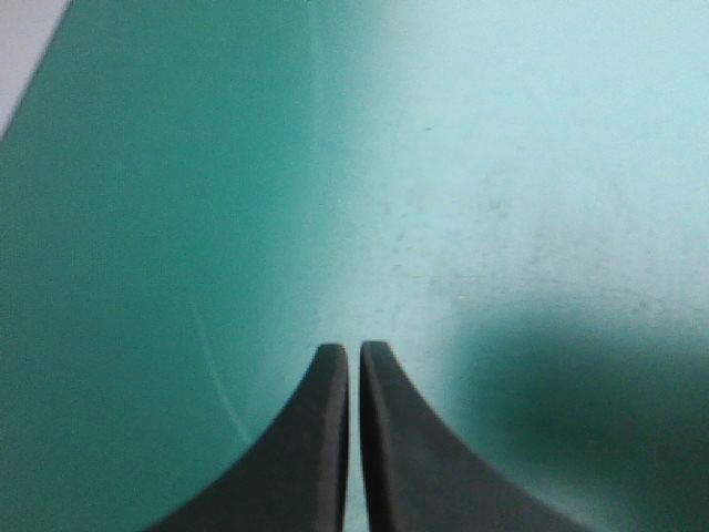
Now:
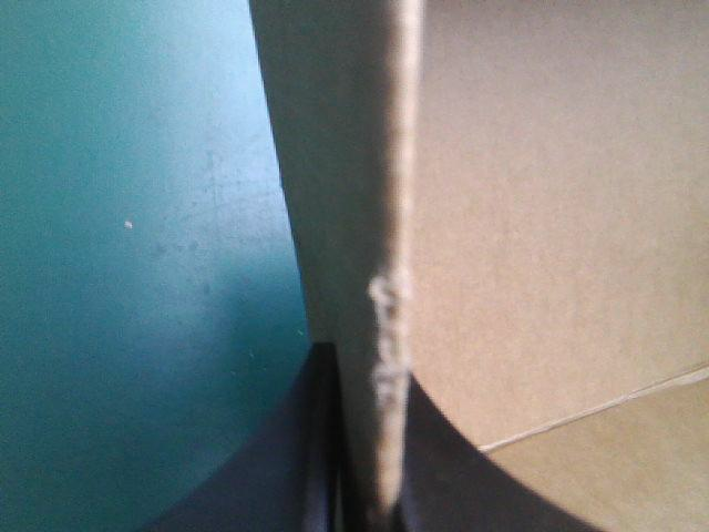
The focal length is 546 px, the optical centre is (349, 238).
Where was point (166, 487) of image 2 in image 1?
out of view
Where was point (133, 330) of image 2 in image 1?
[462, 400]
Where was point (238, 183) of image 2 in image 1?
[565, 288]
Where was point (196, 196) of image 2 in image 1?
[528, 292]
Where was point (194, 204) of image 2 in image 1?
[525, 299]
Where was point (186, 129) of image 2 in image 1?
[527, 230]
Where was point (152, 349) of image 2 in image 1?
[476, 423]
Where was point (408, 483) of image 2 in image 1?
on the gripper
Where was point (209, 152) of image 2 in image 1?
[544, 255]
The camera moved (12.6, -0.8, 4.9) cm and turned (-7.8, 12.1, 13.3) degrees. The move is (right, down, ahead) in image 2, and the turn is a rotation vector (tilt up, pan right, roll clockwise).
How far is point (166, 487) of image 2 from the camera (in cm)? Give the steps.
Match in image 1: out of view, so can't triangulate
Estimated depth ~ 28.1 cm
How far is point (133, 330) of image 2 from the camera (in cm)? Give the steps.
Match in image 1: (462, 400)
Lens distortion: small
Corrected for the turn = (462, 400) rotated by (7.8, -12.1, -13.3) degrees = (368, 304)
Parallax in x = 368 - 133 = 235 px
Pixels from centre = 368 - 349 = 19 px
Depth = (focal length * move right - pixels from centre * move ahead) / parallax = (546 * 12.6 - 19 * 4.9) / 235 = (6879.6 - 93.1) / 235 = 6786.5 / 235 = 28.9 cm
